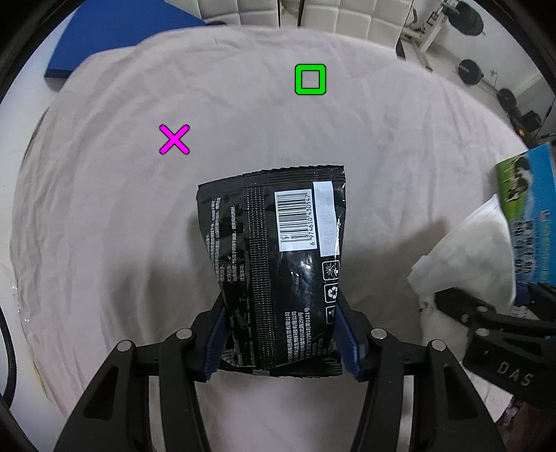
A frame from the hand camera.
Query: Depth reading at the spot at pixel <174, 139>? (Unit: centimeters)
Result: ~19.5 centimeters
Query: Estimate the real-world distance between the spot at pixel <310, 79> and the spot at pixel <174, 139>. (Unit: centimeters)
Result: ~17.3 centimeters
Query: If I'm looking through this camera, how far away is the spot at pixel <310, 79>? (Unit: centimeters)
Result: ~20.4 centimeters
